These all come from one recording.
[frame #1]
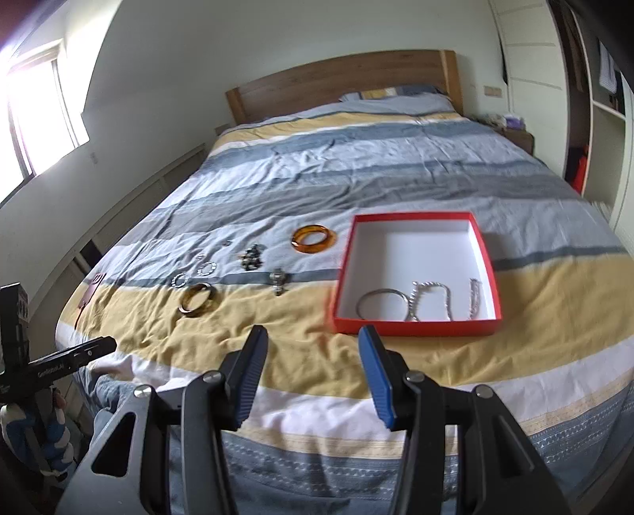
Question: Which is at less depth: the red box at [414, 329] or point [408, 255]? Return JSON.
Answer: {"answer": "red box at [414, 329]"}

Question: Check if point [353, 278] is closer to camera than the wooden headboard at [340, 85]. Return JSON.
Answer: {"answer": true}

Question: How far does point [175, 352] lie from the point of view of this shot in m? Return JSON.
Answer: {"answer_m": 0.317}

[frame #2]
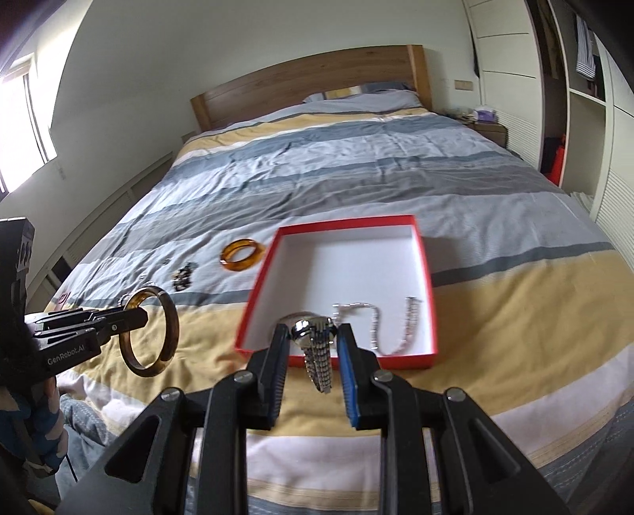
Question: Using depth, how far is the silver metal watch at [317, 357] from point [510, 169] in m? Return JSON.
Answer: {"answer_m": 0.677}

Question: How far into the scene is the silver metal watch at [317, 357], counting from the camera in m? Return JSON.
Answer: {"answer_m": 0.114}

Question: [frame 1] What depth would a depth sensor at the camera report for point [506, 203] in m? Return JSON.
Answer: {"answer_m": 0.387}

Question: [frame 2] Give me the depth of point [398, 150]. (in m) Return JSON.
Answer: {"answer_m": 0.658}

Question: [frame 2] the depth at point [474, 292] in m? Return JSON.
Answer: {"answer_m": 0.249}

